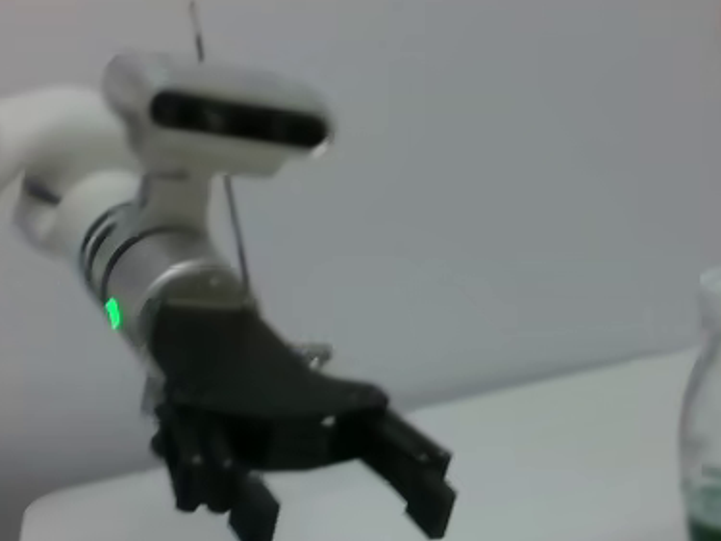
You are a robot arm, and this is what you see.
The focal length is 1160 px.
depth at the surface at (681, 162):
92 centimeters
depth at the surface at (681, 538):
63 centimeters
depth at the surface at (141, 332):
48 centimeters
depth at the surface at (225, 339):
47 centimeters
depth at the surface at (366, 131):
87 centimeters
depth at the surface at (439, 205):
89 centimeters
